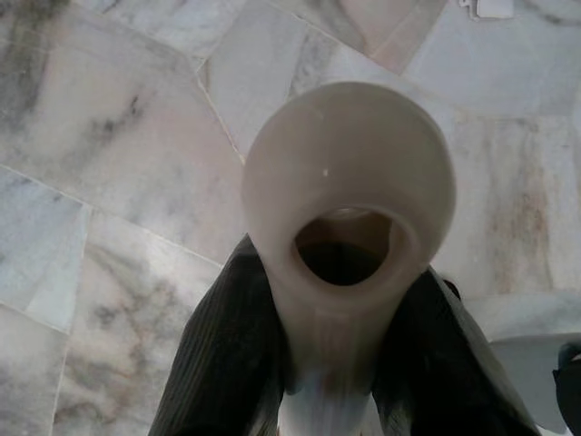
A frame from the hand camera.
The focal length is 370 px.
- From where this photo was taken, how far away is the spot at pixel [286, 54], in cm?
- I'd say 68.2 centimetres.
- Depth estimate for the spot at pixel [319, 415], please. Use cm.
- Looks like 7.9 centimetres.
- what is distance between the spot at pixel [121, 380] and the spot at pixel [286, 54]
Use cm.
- Close to 64.4 centimetres.
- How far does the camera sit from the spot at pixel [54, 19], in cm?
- It's about 66.9 centimetres away.
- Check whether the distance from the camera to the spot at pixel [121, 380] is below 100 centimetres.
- Yes
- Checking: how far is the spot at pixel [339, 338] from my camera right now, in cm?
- Estimated at 6.1 centimetres.
